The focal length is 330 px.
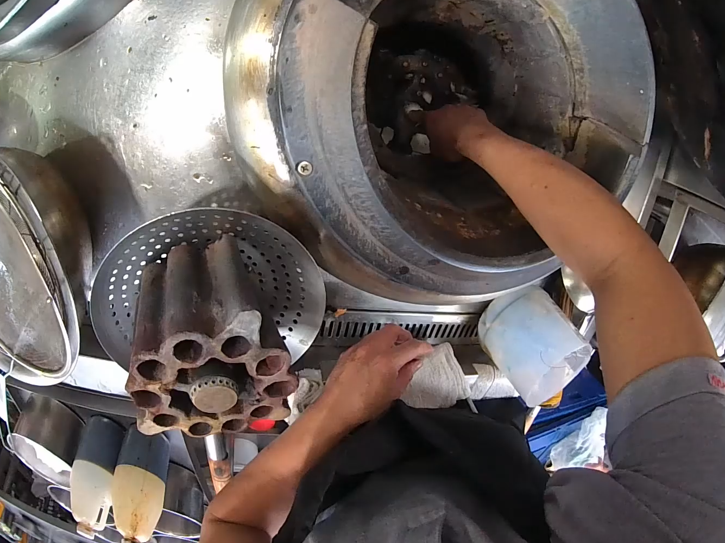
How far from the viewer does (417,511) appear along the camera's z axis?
0.188 meters

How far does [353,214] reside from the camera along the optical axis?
11.08 inches

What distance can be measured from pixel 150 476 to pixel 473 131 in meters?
0.642

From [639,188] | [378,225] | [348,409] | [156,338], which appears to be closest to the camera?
[156,338]

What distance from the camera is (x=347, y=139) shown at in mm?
230

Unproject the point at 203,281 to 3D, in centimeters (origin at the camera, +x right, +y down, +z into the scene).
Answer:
(-13.6, 0.9, 26.2)

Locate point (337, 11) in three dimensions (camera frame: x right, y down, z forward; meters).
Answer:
(-0.020, -0.179, 0.178)

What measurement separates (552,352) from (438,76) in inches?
19.89

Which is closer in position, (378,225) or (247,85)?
(247,85)

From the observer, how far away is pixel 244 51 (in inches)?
8.25

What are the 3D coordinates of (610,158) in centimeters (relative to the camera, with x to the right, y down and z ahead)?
(30.2, -14.1, 30.8)

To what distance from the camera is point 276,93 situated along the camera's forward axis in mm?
222

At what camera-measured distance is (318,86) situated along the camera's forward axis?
0.213 meters

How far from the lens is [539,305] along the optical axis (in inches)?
17.84

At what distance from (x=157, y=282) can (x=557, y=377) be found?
0.608 m

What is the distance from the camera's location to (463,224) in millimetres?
378

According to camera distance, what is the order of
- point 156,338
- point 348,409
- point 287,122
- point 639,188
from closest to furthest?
point 156,338 < point 287,122 < point 348,409 < point 639,188

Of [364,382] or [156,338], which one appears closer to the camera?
[156,338]

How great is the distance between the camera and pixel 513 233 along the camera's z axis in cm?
36.5

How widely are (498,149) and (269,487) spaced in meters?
0.437

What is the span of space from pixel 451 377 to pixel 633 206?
462 millimetres

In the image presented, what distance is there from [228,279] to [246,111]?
0.451 ft
